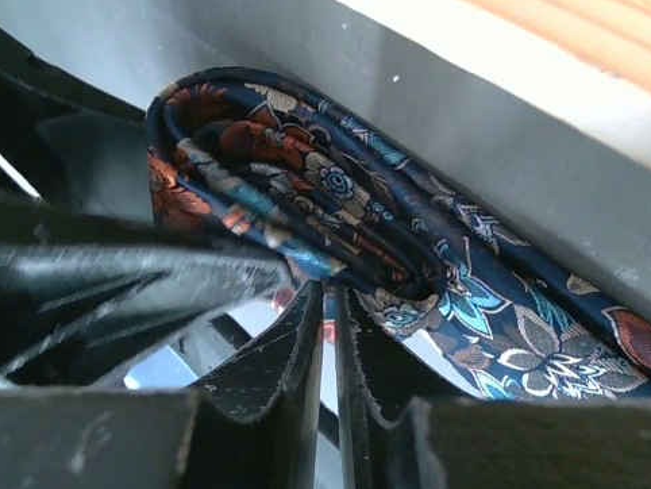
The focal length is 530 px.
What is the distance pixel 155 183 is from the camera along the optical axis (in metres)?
0.143

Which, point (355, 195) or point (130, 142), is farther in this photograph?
point (130, 142)

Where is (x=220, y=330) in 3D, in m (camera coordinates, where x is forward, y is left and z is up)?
(0.359, 0.070, -0.057)

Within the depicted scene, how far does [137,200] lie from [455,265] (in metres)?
0.112

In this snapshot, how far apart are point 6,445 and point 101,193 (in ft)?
0.524

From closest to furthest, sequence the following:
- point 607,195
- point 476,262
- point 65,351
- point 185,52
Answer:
point 607,195
point 476,262
point 65,351
point 185,52

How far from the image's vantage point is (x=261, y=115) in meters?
0.148

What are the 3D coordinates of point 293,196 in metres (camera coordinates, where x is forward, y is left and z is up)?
(0.146, 0.009, 0.013)

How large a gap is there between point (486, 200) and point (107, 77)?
203mm

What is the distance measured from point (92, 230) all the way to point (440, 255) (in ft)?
0.283

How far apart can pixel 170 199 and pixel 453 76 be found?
0.079 meters

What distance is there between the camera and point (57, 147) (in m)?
0.164

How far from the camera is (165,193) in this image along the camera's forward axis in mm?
142

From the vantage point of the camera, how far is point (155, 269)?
13.8 cm

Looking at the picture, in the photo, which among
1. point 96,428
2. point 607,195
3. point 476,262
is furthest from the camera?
point 476,262

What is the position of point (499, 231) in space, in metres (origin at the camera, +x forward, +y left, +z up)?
(0.125, -0.041, 0.003)

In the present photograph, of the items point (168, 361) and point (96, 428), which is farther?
point (168, 361)

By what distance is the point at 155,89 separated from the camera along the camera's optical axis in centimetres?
22.1

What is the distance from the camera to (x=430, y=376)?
0.083m

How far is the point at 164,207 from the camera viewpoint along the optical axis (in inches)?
5.73

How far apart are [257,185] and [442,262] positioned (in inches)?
2.11

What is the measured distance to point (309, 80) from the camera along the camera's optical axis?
0.147 meters

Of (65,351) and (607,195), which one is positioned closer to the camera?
(607,195)
